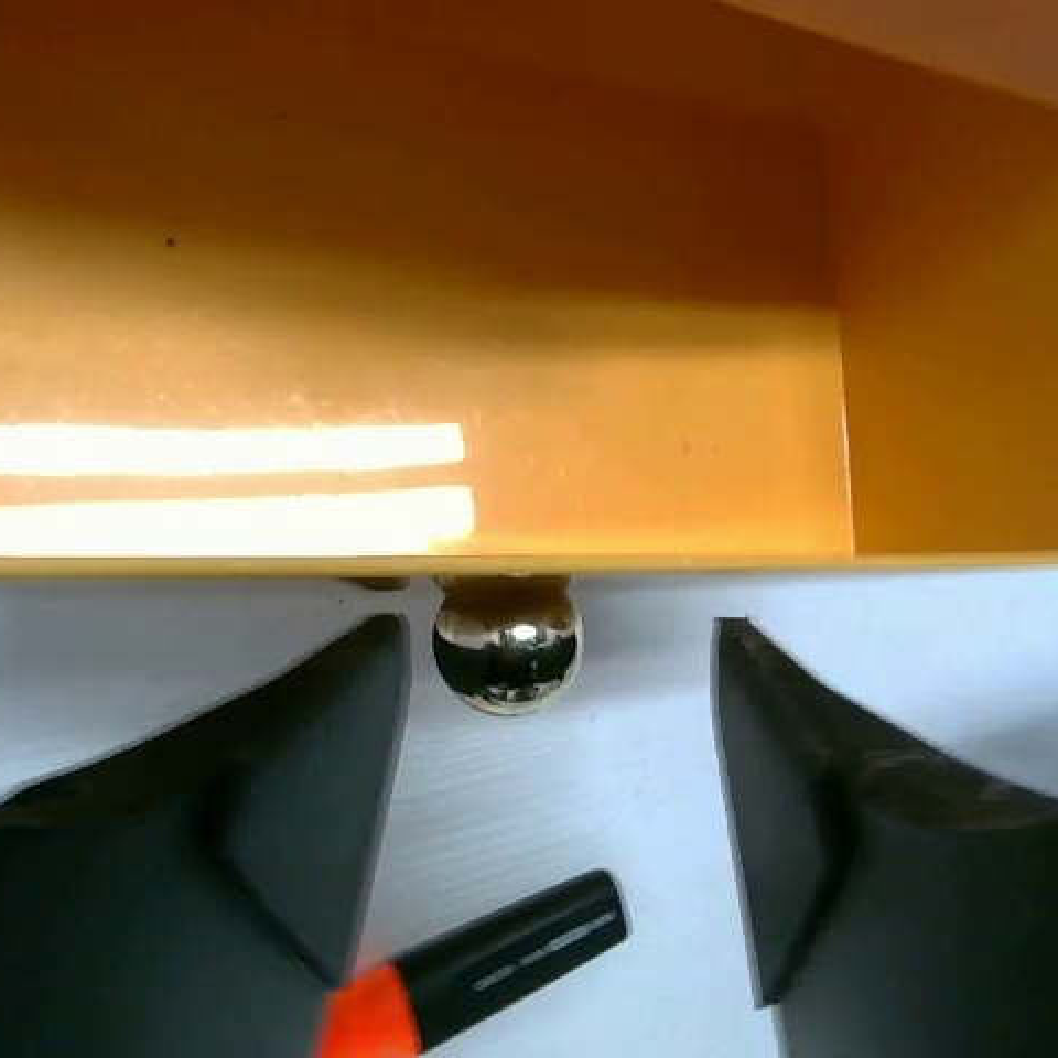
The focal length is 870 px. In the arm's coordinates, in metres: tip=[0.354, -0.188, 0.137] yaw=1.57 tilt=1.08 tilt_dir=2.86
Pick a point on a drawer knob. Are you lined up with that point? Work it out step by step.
Drawer knob: at (510, 640)
Where the gripper would land if lowered straight down: (556, 634)
Gap right in the image ≈ -0.016 m
Gap up in the image ≈ -0.001 m
Image right, in the arm's axes = (cos(yaw), sin(yaw)) = (cos(1.57), sin(1.57)) = (0.001, 1.000)
Image up, in the arm's axes = (-sin(yaw), cos(yaw)) = (-1.000, 0.001)
Move = gap right * image right + gap up * image up = -0.016 * (0.001, 1.000) + (-0.001) * (-1.000, 0.001) = (0.001, -0.016) m
New position = tip + move = (0.354, -0.188) + (0.001, -0.016) = (0.355, -0.204) m
Length of the move = sqrt(0.001^2 + (-0.016)^2) = 0.016 m
Lined up (within 0.02 m)? 0.016 < 0.02, so yes
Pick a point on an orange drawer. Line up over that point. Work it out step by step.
Orange drawer: at (563, 289)
Where the gripper would land if lowered straight down: (556, 634)
Gap right in the image ≈ 0.010 m
Gap up in the image ≈ 0.071 m
Image right, in the arm's axes = (cos(yaw), sin(yaw)) = (cos(1.57), sin(1.57)) = (0.001, 1.000)
Image up, in the arm's axes = (-sin(yaw), cos(yaw)) = (-1.000, 0.001)
Move = gap right * image right + gap up * image up = 0.010 * (0.001, 1.000) + 0.071 * (-1.000, 0.001) = (-0.071, 0.010) m
New position = tip + move = (0.354, -0.188) + (-0.071, 0.010) = (0.283, -0.178) m
Length of the move = sqrt((-0.071)^2 + 0.010^2) = 0.072 m
Lined up to begin with (within 0.02 m)? 0.072 >= 0.02, so no
